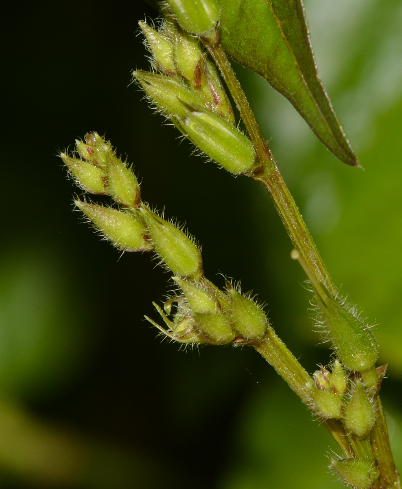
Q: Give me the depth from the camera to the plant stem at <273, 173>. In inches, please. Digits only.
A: 2.6
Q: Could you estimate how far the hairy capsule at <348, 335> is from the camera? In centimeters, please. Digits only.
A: 6.3
